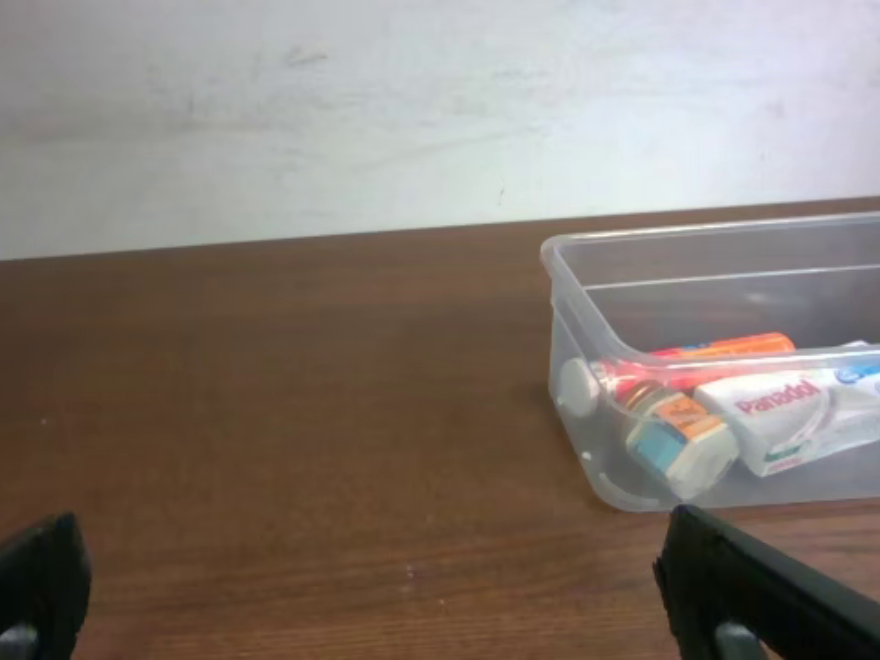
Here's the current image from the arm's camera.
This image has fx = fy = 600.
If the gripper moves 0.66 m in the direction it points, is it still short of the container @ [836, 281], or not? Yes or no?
no
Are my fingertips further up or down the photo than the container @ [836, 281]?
down
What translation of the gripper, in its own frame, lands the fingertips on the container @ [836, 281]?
11.0 in to the right / 2.3 in down / 10.4 in forward
